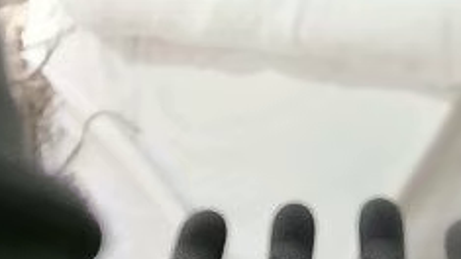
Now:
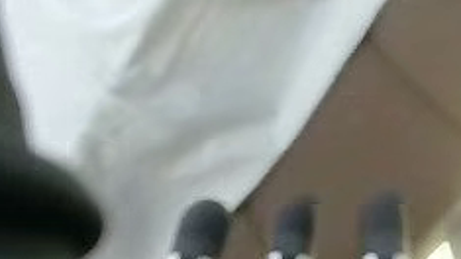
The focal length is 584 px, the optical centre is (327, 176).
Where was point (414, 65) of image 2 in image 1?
out of view
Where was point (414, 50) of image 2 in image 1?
out of view
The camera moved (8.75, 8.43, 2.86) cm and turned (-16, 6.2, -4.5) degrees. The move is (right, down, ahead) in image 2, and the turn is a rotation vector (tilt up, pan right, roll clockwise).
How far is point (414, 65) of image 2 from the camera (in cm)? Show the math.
Same point in image 1: out of view, so can't triangulate
Depth ≈ 46.0 cm
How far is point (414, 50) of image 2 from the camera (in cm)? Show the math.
Same point in image 1: out of view, so can't triangulate
Depth ≈ 45.9 cm
